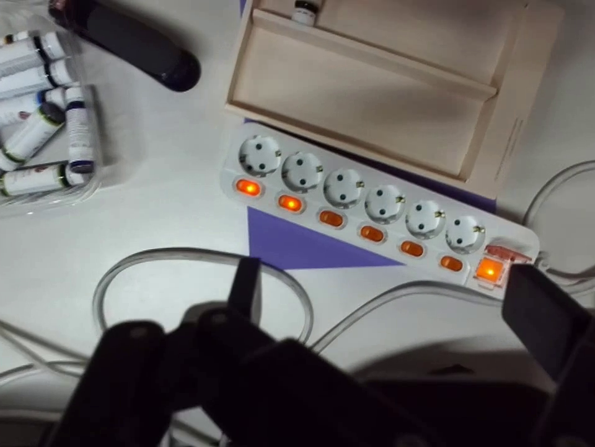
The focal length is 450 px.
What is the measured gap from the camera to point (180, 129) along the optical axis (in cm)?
45.3

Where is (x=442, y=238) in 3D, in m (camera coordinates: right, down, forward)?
(0.139, 0.014, 0.435)

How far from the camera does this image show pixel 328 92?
17.47 inches

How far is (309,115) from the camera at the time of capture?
0.446m

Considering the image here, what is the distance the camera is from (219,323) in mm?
113

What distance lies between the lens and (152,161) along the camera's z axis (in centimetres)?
45.6

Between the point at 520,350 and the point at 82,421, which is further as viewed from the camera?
the point at 520,350

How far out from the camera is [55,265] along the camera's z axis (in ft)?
1.517

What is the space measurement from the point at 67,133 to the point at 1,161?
65 millimetres

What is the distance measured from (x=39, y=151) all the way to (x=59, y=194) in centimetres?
4.5

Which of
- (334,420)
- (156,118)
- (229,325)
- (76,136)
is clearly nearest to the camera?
(334,420)

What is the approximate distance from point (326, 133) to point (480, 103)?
156 millimetres

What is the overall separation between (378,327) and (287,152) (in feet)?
0.693

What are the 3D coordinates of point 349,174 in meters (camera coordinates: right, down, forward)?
(0.050, -0.047, 0.437)

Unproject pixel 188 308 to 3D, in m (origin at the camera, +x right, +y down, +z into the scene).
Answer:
(-0.113, 0.088, 0.472)

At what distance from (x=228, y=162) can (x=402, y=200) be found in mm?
168

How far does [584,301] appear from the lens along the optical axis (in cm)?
48.6

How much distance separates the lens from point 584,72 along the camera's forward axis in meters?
0.462

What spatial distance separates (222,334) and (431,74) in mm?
393

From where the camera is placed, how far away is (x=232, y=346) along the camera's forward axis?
10.4 centimetres

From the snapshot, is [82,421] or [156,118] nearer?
[82,421]

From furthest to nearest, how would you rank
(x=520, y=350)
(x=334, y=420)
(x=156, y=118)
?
(x=520, y=350) > (x=156, y=118) > (x=334, y=420)

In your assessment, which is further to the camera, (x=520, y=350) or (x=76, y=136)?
(x=520, y=350)
